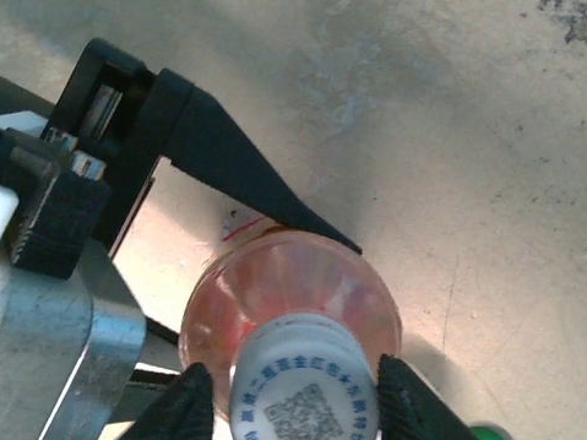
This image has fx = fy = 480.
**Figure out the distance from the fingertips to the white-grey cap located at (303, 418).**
0.007 m

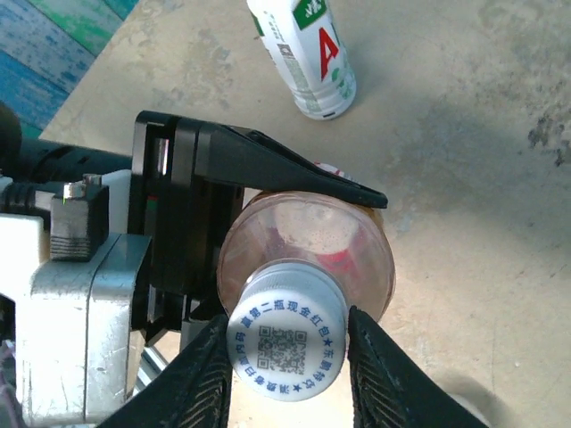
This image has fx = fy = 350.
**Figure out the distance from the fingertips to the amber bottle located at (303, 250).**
0.032 m

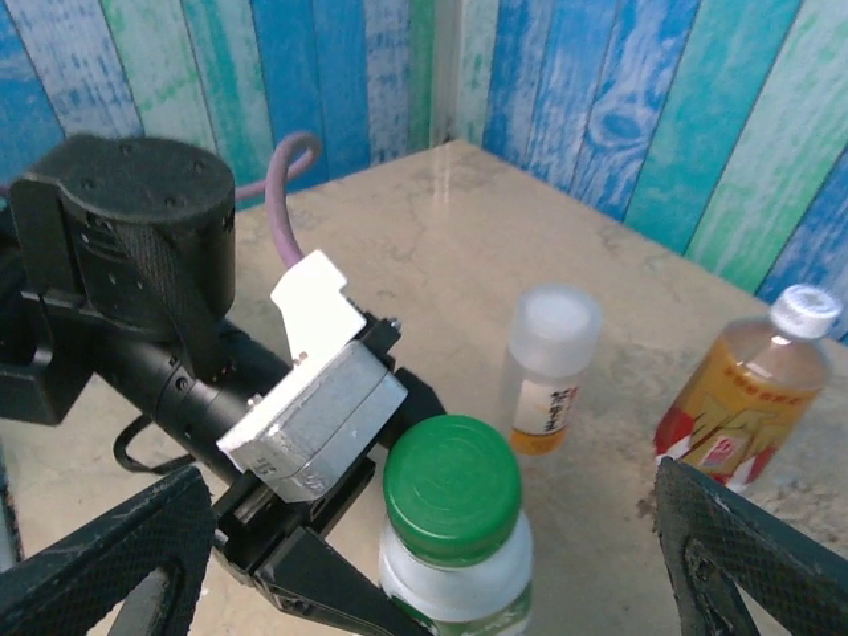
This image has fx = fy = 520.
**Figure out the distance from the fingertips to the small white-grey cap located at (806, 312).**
0.299 m

